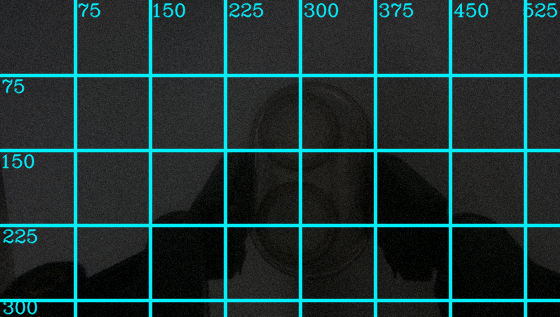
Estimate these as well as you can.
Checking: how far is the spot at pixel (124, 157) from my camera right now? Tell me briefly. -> Somewhere near 0.148 metres.
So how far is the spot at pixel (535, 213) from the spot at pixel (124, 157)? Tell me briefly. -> Close to 0.204 metres.
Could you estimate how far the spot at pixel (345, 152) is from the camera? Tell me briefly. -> Roughly 0.079 metres from the viewpoint.
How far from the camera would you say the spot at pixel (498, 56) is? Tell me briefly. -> Estimated at 0.145 metres.
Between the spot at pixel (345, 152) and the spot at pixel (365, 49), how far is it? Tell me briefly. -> About 0.094 metres apart.
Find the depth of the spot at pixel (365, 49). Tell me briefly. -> 0.150 metres or so.
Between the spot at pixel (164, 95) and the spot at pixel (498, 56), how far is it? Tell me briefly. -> About 0.174 metres, straight-line.
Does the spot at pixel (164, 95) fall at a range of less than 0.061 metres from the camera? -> nope
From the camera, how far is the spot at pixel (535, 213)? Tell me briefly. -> That's 0.135 metres.
